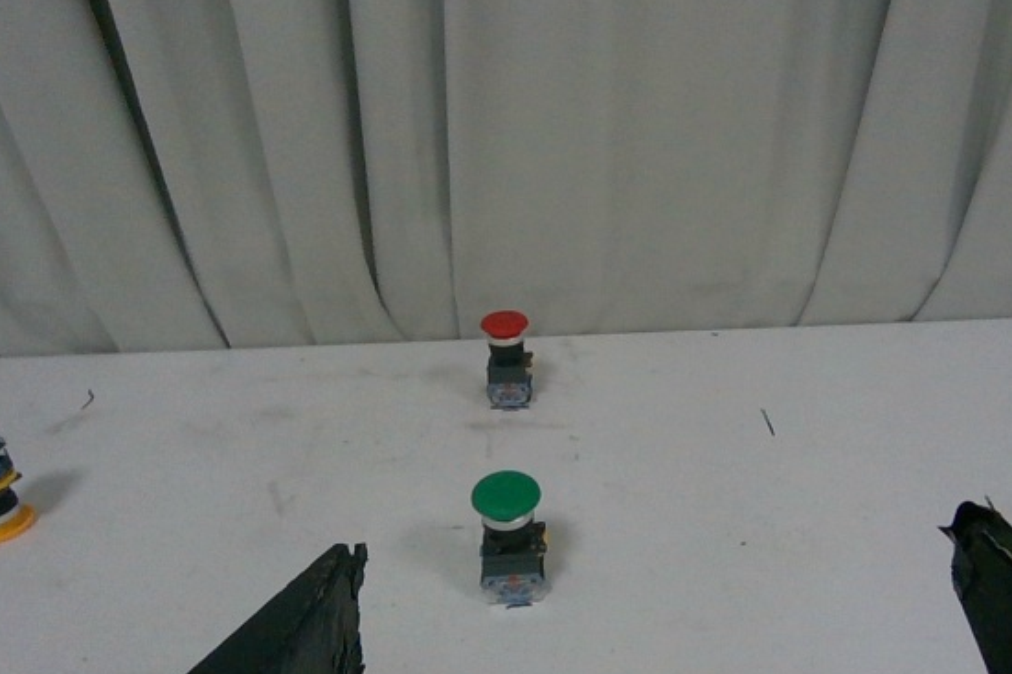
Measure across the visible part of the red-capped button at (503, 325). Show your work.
Physical span: about 3.8 cm
Edges: (480, 325), (528, 325)
Span in the image = 528 - 480 = 48 px
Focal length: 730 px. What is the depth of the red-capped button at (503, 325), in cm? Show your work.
Depth = focal length * physical span / span in the image = 730 * 3.8 / 48 = 57.8 cm
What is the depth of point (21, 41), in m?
0.54
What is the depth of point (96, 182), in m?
0.60
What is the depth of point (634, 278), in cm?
68.1
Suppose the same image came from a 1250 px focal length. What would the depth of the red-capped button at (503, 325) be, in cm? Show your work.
Depth = focal length * physical span / span in the image = 1250 * 3.8 / 48 = 99.0 cm
